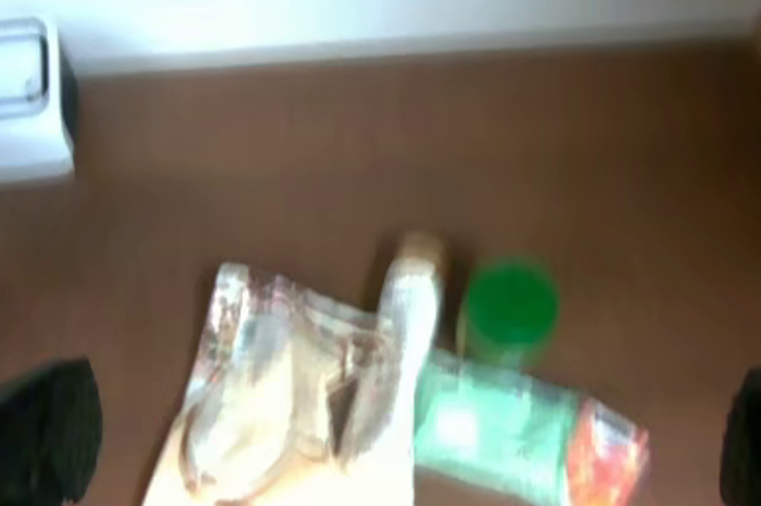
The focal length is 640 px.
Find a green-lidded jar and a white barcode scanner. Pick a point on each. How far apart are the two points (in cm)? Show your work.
Green-lidded jar: at (509, 316), depth ~ 45.6 cm
White barcode scanner: at (14, 77), depth ~ 58.8 cm
Difference across the image ~ 47.4 cm
Depth difference = 58.8 - 45.6 = 13.2 cm
Total distance = sqrt(difference across the image**2 + depth difference**2) = sqrt(47.4**2 + 13.2**2) = 49.2 cm
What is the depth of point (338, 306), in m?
0.53
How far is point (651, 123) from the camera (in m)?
0.69
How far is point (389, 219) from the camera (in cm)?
60.1
